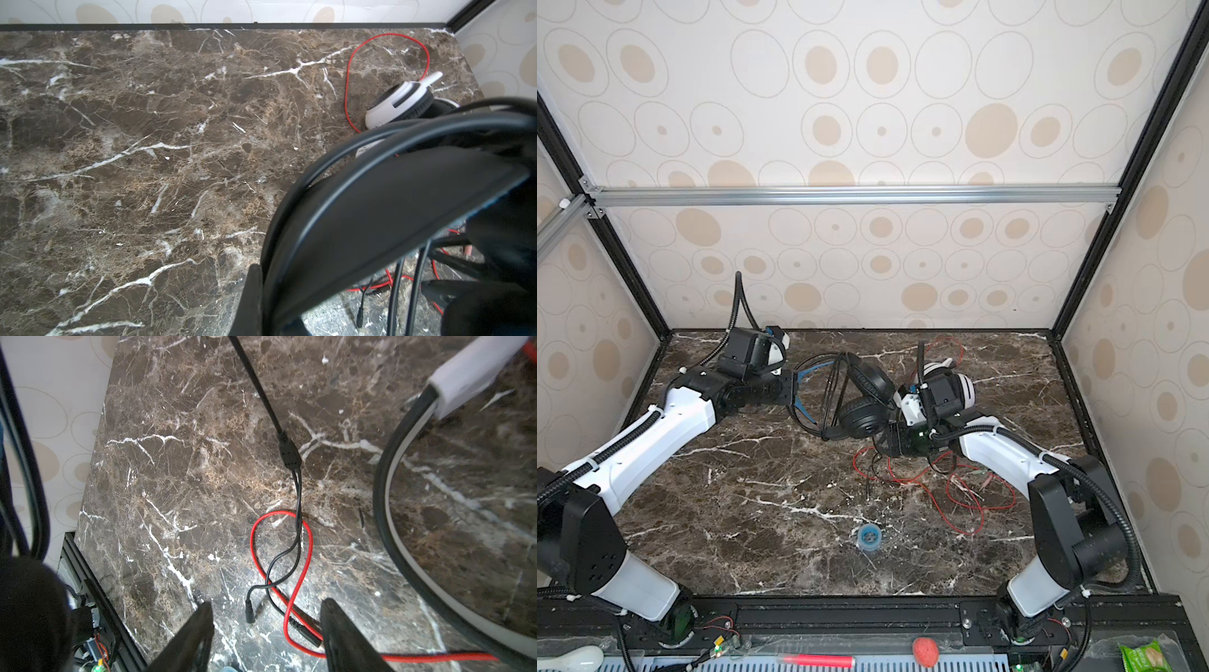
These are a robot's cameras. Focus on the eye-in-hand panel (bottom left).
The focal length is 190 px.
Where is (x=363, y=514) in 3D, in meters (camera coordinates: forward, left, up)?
(0.165, -0.083, -0.011)

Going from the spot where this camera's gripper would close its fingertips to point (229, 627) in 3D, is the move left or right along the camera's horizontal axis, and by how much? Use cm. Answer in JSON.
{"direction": "left", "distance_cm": 4.7}

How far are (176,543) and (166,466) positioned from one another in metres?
0.124

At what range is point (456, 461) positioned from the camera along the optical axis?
0.448 feet

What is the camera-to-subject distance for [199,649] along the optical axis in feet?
0.247

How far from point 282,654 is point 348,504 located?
6.17 inches

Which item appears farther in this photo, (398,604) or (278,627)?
(278,627)

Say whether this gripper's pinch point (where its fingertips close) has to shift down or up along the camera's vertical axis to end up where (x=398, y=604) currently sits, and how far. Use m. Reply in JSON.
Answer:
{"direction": "down", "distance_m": 0.025}

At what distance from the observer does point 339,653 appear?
0.241 feet

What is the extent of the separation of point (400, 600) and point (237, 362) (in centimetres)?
30.6

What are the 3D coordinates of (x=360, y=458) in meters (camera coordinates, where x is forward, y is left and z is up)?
(0.169, -0.083, 0.037)

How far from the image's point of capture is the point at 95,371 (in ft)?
1.642

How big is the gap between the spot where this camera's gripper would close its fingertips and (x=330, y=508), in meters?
0.113

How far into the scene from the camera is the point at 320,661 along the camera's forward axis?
17.3 cm

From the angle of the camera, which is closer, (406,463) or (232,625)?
(406,463)

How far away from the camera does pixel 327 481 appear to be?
0.598 ft

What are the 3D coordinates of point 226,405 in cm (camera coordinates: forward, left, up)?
(25.8, 5.7, 12.3)

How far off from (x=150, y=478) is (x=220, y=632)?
0.889ft

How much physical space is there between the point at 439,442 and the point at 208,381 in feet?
0.944

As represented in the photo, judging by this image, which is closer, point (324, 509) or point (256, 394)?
point (324, 509)

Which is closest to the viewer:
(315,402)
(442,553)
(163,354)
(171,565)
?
(442,553)

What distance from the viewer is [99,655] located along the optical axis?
1.226 ft

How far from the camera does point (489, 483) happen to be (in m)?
0.127

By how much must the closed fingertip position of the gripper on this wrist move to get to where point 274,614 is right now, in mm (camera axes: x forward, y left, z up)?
(106, -8, -62)

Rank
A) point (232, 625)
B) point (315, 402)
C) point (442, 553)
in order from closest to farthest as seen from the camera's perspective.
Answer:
point (442, 553) → point (315, 402) → point (232, 625)

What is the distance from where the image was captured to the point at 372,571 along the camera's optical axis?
0.158 m

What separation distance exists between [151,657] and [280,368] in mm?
440
